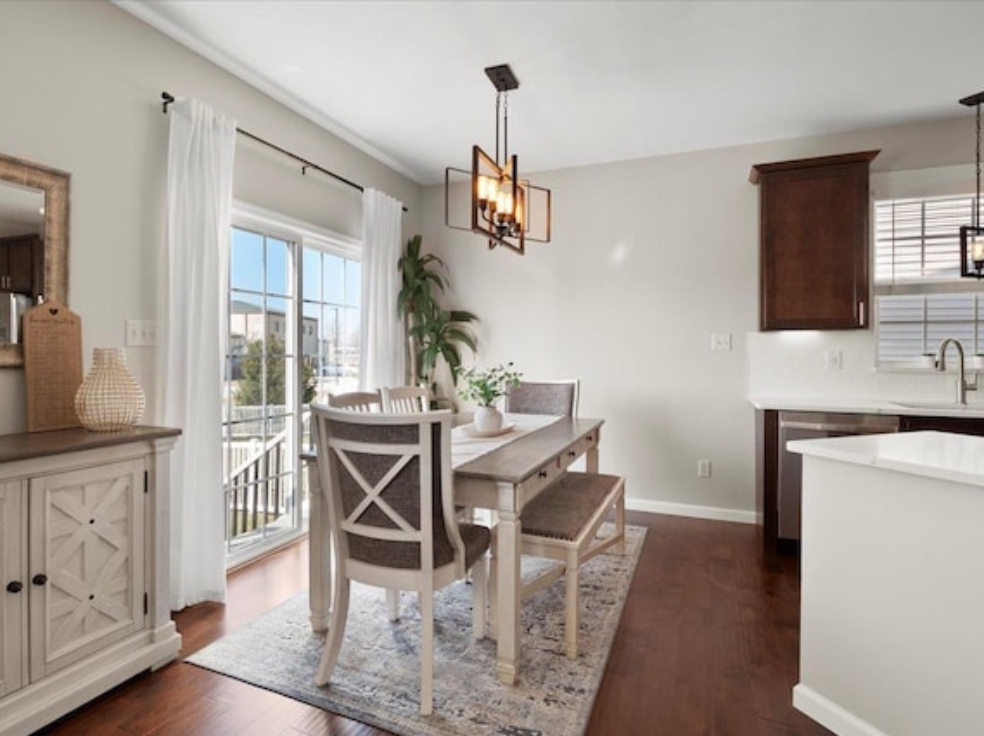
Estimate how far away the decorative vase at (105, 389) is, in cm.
215.8
